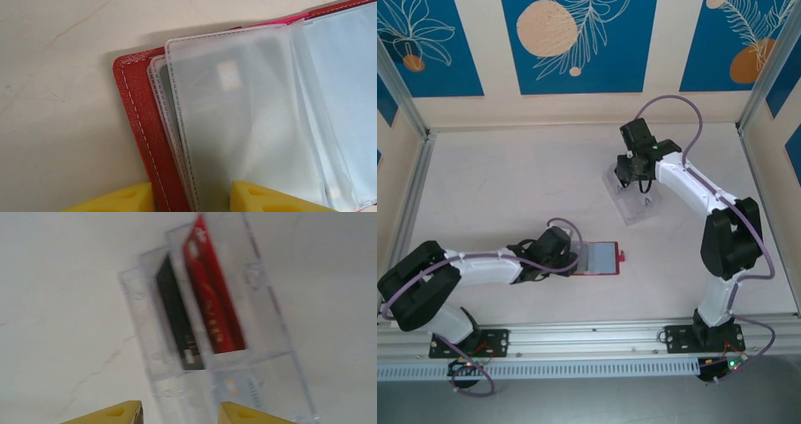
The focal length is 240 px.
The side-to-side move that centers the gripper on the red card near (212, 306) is 2.1 centimetres right.
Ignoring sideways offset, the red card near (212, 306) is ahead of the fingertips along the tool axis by 8.1 centimetres.
